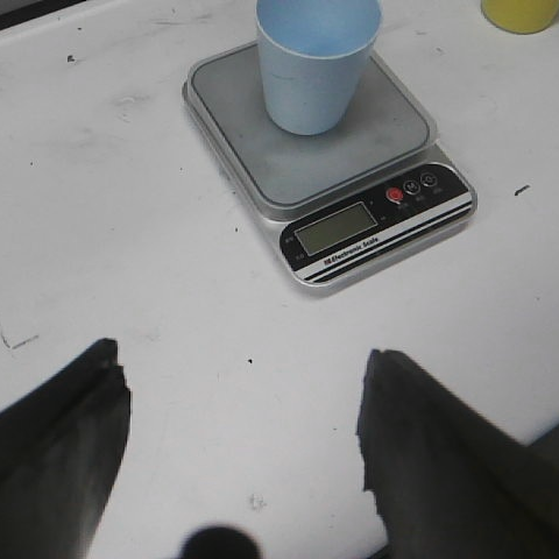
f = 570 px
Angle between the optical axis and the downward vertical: 26 deg
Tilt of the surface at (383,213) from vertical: 86 deg
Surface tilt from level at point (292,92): 79 deg
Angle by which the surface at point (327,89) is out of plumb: 11 deg
